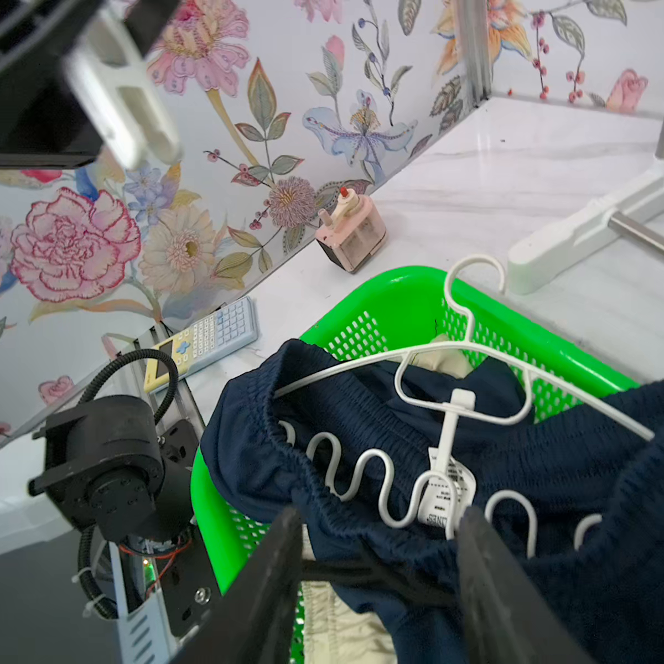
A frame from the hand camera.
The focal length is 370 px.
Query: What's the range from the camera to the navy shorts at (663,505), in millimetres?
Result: 151 millimetres or so.
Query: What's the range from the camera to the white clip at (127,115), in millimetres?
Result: 119 millimetres or so.
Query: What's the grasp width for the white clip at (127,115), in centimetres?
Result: Maybe 2.2 centimetres.
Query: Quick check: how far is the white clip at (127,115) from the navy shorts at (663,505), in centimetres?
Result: Estimated: 23.9 centimetres.
